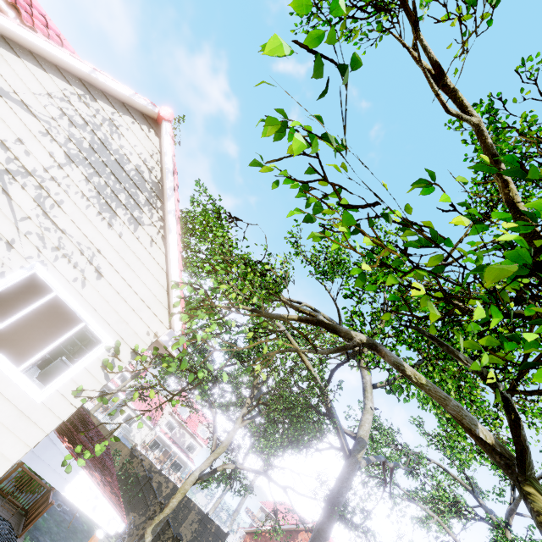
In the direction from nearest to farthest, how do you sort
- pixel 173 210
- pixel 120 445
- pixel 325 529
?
pixel 173 210
pixel 325 529
pixel 120 445

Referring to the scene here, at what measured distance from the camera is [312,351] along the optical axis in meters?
6.14

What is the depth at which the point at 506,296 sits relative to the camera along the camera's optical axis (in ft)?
8.31

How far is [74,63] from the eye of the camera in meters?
5.57

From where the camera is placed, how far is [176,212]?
6203 mm

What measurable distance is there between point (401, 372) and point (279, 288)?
10094 millimetres

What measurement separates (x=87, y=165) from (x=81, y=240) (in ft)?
5.26

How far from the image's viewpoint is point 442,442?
30.5 meters

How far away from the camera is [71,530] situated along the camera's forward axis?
11484mm

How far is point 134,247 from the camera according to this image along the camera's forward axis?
19.1 ft

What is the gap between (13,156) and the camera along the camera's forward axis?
497 cm

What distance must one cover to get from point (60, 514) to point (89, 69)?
16840mm

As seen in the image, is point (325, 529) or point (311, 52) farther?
point (325, 529)

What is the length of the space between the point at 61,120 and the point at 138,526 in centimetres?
1854

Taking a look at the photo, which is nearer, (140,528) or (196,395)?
(196,395)

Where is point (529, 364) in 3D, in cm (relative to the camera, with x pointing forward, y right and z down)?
(214, 204, 74)

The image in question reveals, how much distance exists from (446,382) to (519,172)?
779 cm

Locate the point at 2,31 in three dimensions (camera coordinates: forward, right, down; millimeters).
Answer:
(5137, -5097, -4535)

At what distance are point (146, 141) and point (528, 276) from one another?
7.24 metres

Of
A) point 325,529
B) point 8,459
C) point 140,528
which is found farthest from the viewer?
point 140,528

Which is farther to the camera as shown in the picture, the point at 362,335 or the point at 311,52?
the point at 362,335

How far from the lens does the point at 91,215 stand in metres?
5.47

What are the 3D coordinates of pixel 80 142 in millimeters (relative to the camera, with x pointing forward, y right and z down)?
(5605, -3950, -2654)
